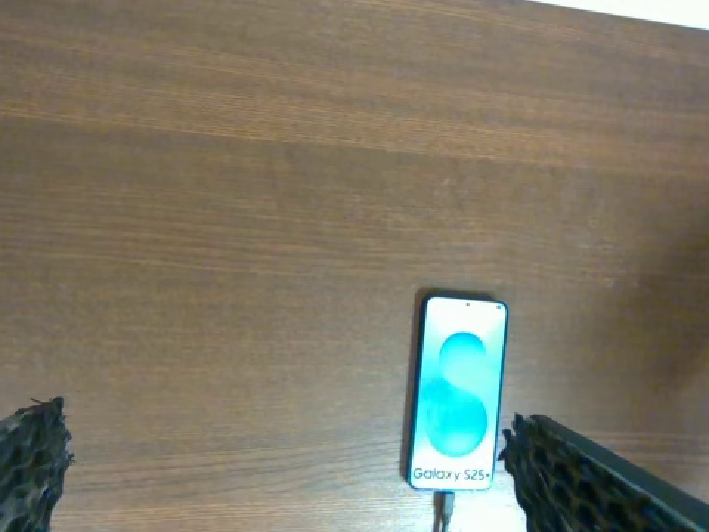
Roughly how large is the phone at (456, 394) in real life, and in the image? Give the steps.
Real span ~ 15.8 cm
Endpoints: (448, 489), (465, 298)
Span in pixels = sqrt((465 - 448)**2 + (489 - 298)**2) = 192 px
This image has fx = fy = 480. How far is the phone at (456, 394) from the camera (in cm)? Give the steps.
Depth = focal length * real span / span in pixels = 480 * 15.8 / 192 = 39.5 cm
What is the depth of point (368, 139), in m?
0.395
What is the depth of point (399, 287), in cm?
39.7
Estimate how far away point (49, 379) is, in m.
0.342
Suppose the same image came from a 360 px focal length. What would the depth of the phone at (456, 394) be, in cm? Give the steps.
Depth = focal length * real span / span in pixels = 360 * 15.8 / 192 = 29.6 cm
